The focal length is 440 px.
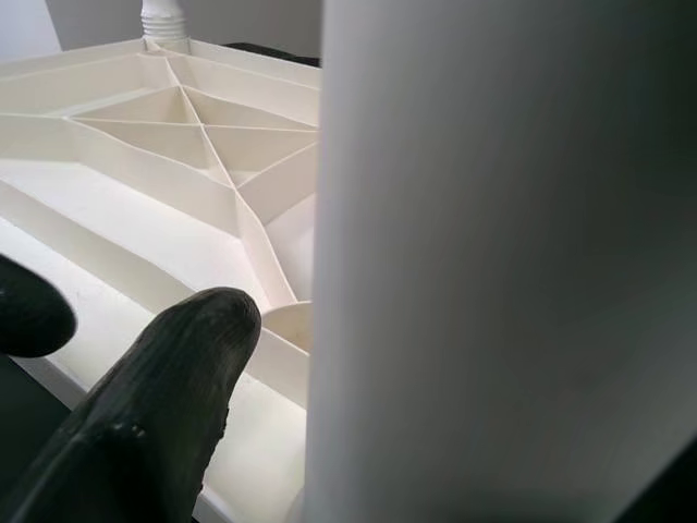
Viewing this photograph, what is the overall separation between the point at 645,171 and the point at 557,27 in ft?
0.048

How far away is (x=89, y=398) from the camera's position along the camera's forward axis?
62 mm

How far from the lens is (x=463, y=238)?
0.047 metres

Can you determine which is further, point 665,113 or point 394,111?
point 394,111

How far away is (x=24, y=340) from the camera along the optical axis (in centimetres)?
8.9

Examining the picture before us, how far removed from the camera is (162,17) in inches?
14.60

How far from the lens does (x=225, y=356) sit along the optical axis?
7.8cm

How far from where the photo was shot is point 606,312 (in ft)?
0.145

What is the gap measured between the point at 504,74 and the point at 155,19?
41.8 cm

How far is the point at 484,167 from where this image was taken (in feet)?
0.169

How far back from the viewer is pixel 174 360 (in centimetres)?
6.5

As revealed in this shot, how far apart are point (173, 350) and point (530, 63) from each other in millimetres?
60

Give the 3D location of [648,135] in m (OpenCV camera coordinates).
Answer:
(0.025, -0.010, 0.035)

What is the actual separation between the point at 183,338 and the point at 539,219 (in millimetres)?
55

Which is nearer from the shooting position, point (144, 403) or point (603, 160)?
point (603, 160)

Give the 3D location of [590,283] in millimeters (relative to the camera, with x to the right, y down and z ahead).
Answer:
(24, 3, 43)

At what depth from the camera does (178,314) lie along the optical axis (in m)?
0.076

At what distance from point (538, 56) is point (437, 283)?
0.083 ft

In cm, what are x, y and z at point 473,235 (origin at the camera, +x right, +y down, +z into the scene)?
(1.3, -0.2, 4.6)
